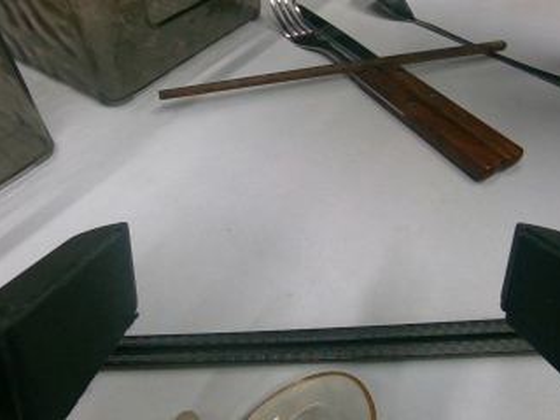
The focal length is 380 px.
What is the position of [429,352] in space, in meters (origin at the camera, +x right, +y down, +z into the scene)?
(0.053, 0.051, 0.134)

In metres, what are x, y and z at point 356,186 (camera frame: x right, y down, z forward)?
(0.037, -0.012, 0.186)

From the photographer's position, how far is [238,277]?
0.151 m

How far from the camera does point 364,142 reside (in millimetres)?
207

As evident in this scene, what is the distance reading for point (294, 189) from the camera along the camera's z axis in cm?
18.2

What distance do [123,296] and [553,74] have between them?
0.318 metres

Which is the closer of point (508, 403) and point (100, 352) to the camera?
point (100, 352)

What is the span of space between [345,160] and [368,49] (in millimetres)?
108

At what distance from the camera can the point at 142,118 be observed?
20.6cm

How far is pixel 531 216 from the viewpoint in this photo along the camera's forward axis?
0.598 feet

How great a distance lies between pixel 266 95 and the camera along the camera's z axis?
227 millimetres

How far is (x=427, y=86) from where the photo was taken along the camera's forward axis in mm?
227

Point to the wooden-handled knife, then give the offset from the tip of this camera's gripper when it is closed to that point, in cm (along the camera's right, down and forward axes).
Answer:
[427,109], offset (7.2, -6.3, 10.0)

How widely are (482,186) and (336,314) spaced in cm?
10.8

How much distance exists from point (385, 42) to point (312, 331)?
0.231 meters

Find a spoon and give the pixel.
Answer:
[394, 9]

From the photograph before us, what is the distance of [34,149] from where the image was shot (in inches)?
6.86

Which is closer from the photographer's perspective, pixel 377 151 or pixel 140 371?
pixel 140 371
